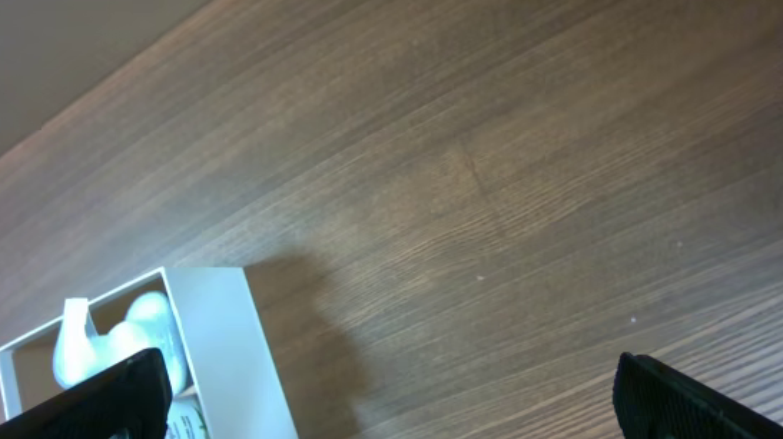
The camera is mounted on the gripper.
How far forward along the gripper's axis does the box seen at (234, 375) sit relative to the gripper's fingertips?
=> ~20.9 cm
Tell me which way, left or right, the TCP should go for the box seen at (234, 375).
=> left
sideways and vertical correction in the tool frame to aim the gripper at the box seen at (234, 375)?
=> left by 13.8 cm, down by 21.1 cm
